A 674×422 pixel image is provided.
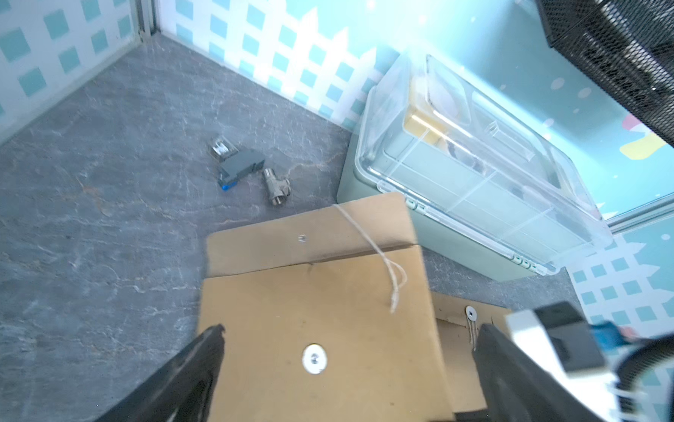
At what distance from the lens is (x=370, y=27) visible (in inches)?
16.86

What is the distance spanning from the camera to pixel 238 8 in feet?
1.436

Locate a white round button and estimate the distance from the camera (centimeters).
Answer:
(314, 358), 23.5 centimeters

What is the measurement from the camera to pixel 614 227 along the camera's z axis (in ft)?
2.250

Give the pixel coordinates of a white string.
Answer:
[379, 253]

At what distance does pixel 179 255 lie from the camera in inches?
12.16

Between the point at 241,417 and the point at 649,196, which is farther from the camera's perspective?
the point at 649,196

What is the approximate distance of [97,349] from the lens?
0.248 meters

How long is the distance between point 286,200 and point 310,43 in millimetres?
284

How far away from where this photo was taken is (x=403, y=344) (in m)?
0.223

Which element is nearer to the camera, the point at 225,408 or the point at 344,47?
the point at 225,408

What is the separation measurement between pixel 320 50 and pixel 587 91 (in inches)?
20.20

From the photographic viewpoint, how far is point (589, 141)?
0.526 metres

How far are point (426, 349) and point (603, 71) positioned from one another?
0.355 m

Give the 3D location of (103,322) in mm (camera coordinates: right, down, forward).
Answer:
(-221, 99, 257)

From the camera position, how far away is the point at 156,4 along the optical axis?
447 millimetres

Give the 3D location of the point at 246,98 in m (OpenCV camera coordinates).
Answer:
(-0.166, -0.194, 0.466)

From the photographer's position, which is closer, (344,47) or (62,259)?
(62,259)

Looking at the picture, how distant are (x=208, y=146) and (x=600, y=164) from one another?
0.836 meters
